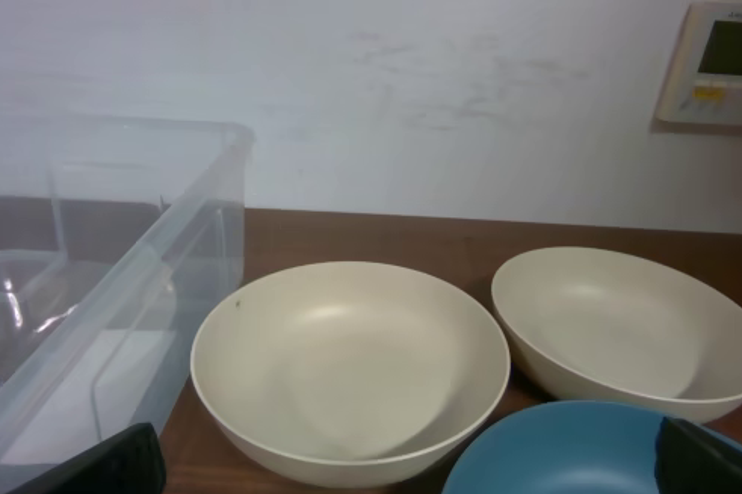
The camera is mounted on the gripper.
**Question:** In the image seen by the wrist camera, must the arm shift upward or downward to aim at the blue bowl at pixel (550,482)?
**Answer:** Down.

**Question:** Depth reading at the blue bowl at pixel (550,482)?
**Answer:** 27.3 cm.

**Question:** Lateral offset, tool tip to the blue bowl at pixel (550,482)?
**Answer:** Right: 8.5 cm.

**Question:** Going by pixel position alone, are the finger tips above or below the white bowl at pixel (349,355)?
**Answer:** Below.

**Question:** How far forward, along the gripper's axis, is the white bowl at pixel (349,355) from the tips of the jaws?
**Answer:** 24.5 cm.

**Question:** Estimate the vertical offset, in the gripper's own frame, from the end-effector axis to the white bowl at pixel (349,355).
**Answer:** Down: 14.6 cm.

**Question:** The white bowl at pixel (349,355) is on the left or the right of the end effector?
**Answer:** Left.

